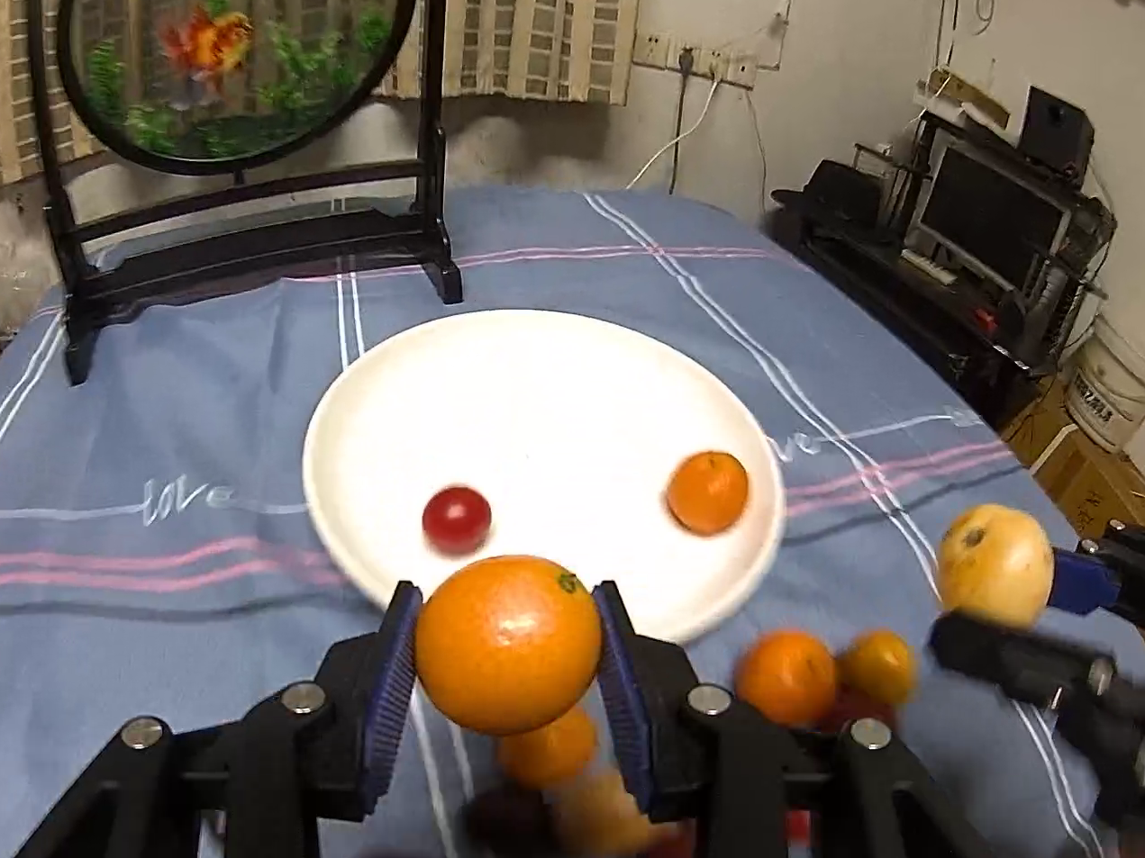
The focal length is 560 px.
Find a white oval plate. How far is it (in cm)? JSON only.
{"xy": [540, 386], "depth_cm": 35.6}
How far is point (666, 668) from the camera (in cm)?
8.7
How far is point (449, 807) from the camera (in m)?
0.179
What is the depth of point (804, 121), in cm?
109.1
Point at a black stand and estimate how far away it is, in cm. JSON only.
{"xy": [232, 26], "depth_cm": 29.5}
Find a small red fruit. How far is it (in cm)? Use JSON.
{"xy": [456, 519], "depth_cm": 24.7}
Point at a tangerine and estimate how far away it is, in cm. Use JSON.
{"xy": [707, 491], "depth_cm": 26.2}
